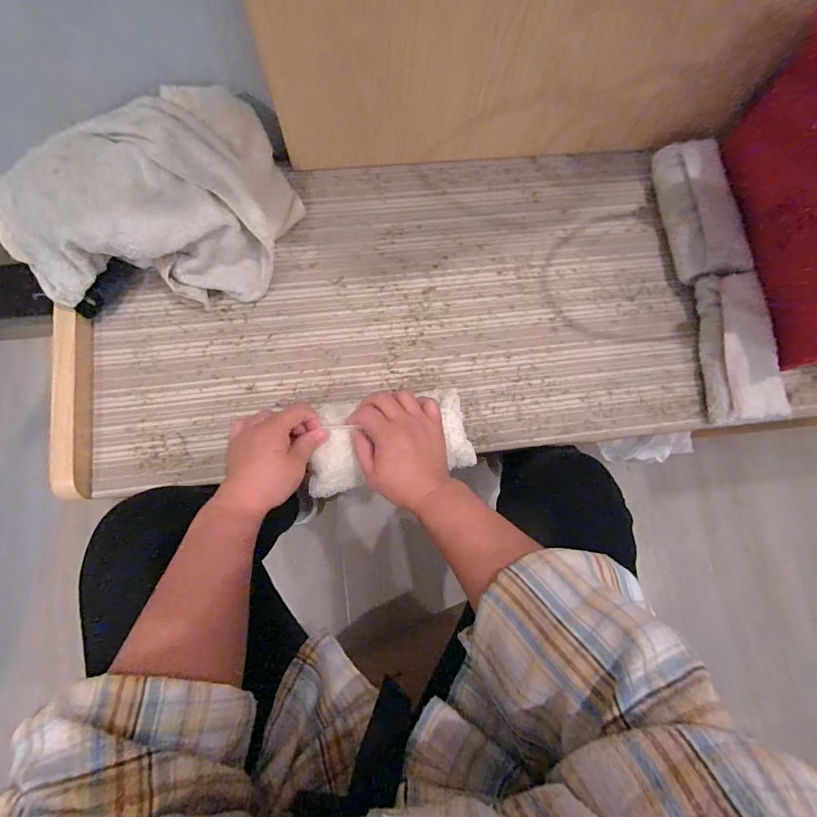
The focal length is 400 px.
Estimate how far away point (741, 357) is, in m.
0.460
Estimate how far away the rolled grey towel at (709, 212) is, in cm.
50.1
